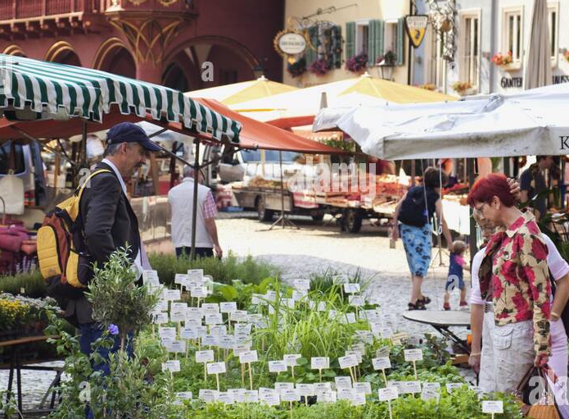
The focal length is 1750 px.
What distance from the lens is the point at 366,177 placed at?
125 feet

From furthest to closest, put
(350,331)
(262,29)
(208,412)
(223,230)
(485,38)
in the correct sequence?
(262,29)
(485,38)
(223,230)
(350,331)
(208,412)

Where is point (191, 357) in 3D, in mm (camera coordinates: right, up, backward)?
(-547, -869, -10265)

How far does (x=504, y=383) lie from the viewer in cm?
881

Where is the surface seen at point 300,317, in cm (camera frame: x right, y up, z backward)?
(11, -70, -1130)

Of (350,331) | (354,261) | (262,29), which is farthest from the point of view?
(262,29)

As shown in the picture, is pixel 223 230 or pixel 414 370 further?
pixel 223 230

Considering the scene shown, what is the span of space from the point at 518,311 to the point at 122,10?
44112 millimetres

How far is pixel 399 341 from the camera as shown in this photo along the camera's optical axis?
12447mm

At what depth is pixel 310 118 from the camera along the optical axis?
79.6 feet

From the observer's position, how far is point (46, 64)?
12.8 m

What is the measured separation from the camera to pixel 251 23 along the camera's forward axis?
178 ft

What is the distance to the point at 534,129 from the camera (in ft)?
41.3

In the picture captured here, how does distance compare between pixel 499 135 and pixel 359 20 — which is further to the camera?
pixel 359 20

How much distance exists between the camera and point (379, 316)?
11570 millimetres

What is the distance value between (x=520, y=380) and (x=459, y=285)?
40.6 ft

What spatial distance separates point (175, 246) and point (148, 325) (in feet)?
30.9

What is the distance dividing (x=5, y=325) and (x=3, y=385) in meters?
3.54

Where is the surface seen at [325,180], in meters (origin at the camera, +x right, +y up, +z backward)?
(0.92, 0.64, -39.21)

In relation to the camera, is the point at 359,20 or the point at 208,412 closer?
the point at 208,412

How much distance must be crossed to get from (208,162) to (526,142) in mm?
5875

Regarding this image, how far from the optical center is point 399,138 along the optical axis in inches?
529

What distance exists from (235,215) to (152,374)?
114 ft
